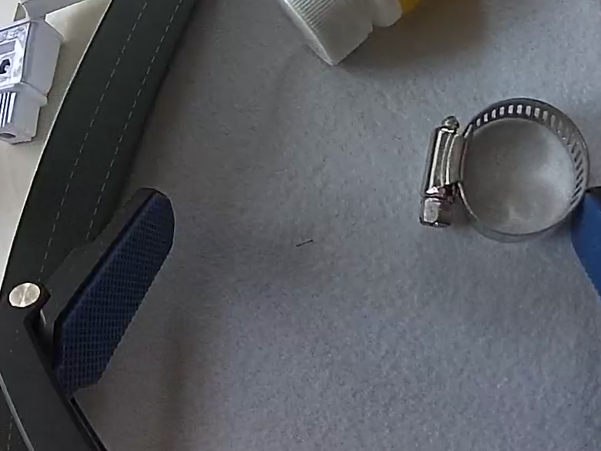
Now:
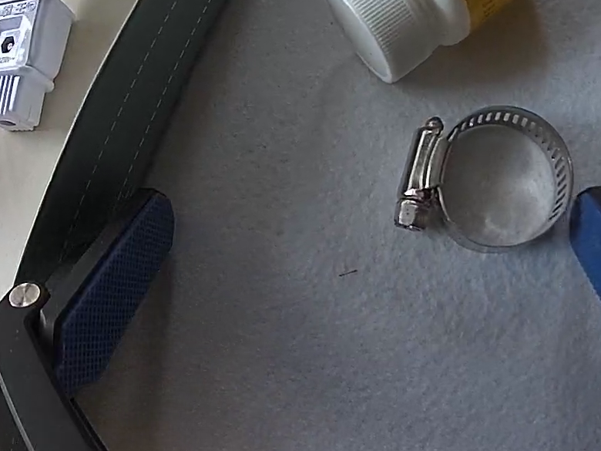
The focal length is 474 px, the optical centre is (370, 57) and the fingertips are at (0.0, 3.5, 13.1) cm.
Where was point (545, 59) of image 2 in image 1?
[486, 31]
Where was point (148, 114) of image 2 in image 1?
[124, 115]
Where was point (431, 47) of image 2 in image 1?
[366, 29]
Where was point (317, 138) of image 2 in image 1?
[273, 122]
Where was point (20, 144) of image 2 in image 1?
[20, 155]
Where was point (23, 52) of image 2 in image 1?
[18, 71]
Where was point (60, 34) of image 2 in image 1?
[50, 54]
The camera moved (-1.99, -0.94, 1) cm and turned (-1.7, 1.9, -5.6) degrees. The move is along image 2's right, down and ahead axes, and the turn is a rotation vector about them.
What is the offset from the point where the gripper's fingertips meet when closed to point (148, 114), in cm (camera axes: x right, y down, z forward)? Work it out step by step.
Same point in image 1: (124, 115)
Lens distortion: too large to triangulate
Depth by eye ≈ 11.4 cm
Right of the camera ≈ -5.8 cm
Down from the camera ≈ 1.5 cm
From the fingertips = (right, down, depth) - fingertips = (-5.8, 1.5, 11.4) - (0.0, 3.5, 13.1) = (-5.8, -2.0, -1.7) cm
Would closing now pinch that exact spot? no
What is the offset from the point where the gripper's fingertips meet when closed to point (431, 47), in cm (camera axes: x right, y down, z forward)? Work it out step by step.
Same point in image 1: (366, 29)
Lens distortion: small
With the camera's turn undone = (366, 29) rotated by (1.7, -1.9, 5.6) degrees = (354, 14)
Parallax in x = 354 - 431 = -77 px
Pixels from centre = 354 - 370 = -16 px
Depth = (focal length × move right - pixels from centre × move ahead) / parallax = (474 × (-1.99) - (-16) × 1) / (-77) = (-943.26 - (-16)) / (-77) = -927.26 / (-77) = 12.0 cm
Right of the camera = (x - centre x) × depth / focal length = (431 - 370) × 12.0 / 474 = 1.5 cm
Down from the camera = (y - centre y) × depth / focal length = (47 - 57) × 12.0 / 474 = -0.3 cm
From the fingertips = (right, down, depth) - fingertips = (1.5, -0.3, 12.0) - (0.0, 3.5, 13.1) = (1.5, -3.8, -1.1) cm
Would closing now pinch that exact spot? no
